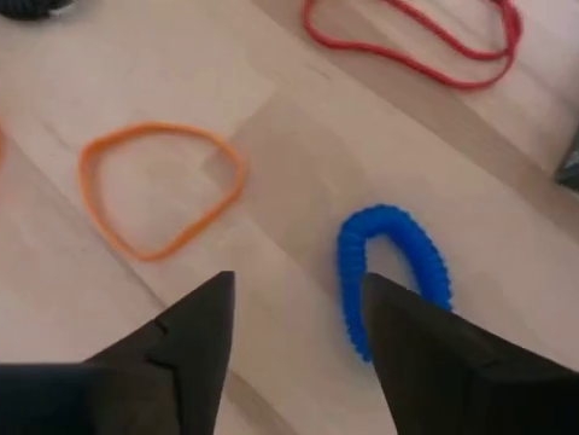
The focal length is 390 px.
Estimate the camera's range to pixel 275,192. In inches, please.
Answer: In camera coordinates, pixel 275,192 has a depth of 6.1 inches.
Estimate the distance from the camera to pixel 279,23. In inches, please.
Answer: The distance from the camera to pixel 279,23 comes out to 6.4 inches.
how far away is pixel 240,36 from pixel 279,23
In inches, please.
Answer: A straight line from pixel 279,23 to pixel 240,36 would be 0.7 inches long.
